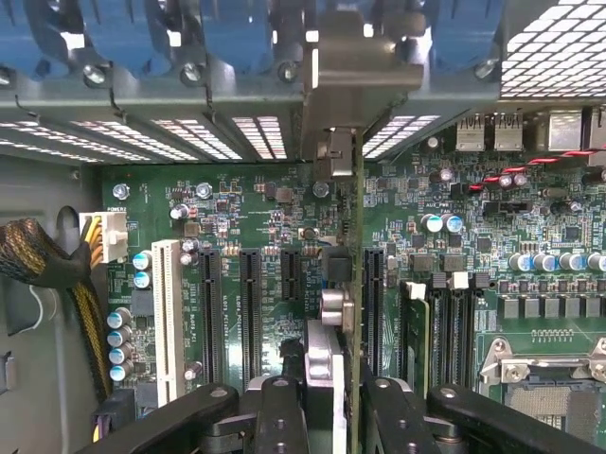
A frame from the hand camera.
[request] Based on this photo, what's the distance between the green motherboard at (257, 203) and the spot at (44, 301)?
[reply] 99 mm
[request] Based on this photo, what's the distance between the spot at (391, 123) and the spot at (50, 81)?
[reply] 81 mm
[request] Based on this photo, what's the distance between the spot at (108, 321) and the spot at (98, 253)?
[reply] 43 mm
